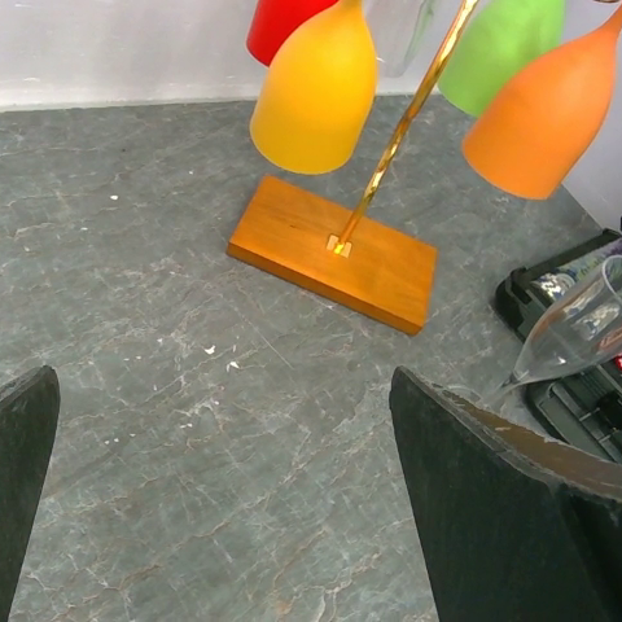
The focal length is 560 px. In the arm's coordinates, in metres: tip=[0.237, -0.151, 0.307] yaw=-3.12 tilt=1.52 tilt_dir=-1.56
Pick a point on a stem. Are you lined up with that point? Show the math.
Stem: at (458, 26)
Going straight down, the gripper lands at: (140, 593)
Offset right in the picture ≈ 0.170 m
Offset up in the picture ≈ 0.318 m
Picture right, in the arm's axes = (cos(yaw), sin(yaw)) = (cos(-3.12), sin(-3.12)) = (-1.000, -0.022)
Picture up, in the arm's axes = (-sin(yaw), cos(yaw)) = (0.022, -1.000)
Move = offset right × picture right + offset up × picture up = 0.170 × (-1.000, -0.022) + 0.318 × (0.022, -1.000) = (-0.163, -0.322) m
Target = tip + move = (0.237, -0.151) + (-0.163, -0.322) = (0.074, -0.473) m
Length of the move = √((-0.163)² + (-0.322)²) = 0.361 m
Lined up (within 0.02 m)? 0.361 ≥ 0.02, so no
